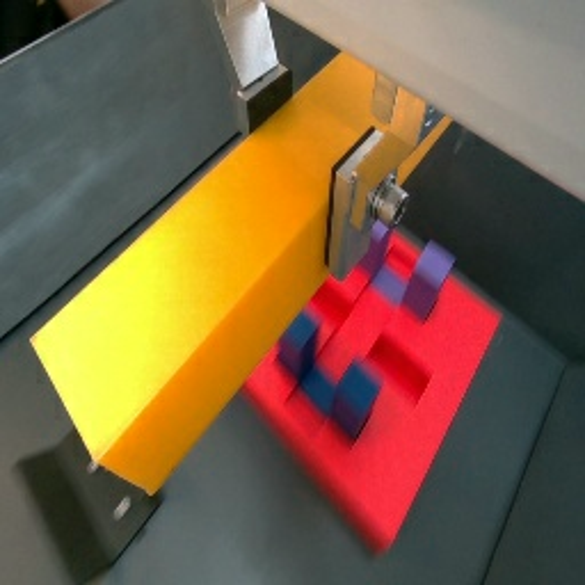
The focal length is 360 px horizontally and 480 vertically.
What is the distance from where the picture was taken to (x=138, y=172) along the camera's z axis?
20.82 inches

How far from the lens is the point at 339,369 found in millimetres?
386

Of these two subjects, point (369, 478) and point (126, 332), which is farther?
point (369, 478)

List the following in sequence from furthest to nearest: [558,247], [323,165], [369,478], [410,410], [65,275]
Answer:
[65,275] → [558,247] → [410,410] → [369,478] → [323,165]

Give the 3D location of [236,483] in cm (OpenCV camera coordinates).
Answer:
(-5.3, 15.3, 38.0)

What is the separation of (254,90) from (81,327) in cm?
9.5

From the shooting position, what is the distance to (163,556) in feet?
1.154

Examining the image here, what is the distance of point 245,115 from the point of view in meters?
0.148

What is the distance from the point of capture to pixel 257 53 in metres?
0.144

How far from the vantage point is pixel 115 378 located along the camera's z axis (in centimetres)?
10.4

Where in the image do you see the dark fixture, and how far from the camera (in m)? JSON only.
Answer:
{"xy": [103, 510], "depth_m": 0.363}

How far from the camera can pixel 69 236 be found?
0.484 m

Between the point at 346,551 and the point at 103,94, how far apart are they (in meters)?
0.535

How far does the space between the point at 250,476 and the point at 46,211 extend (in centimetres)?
37.2

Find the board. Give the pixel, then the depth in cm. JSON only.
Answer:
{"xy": [446, 378], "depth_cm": 36.9}

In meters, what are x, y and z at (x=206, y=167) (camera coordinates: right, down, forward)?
(-0.130, -0.153, 0.583)

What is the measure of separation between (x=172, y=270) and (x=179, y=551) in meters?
0.315

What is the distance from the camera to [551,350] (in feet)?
1.444

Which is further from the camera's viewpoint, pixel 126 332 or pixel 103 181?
pixel 103 181
